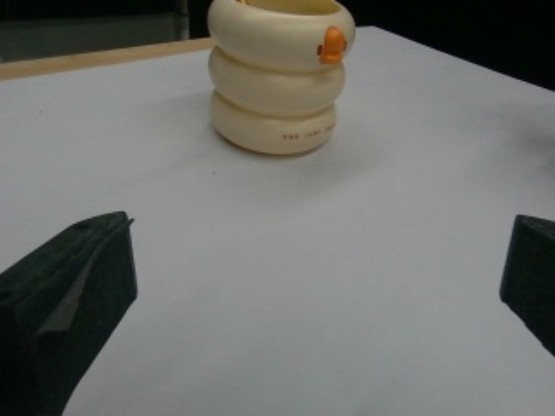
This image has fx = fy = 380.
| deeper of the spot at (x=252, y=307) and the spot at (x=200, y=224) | the spot at (x=200, y=224) |
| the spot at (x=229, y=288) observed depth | 0.191 meters |
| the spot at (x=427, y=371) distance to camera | 0.168 meters |
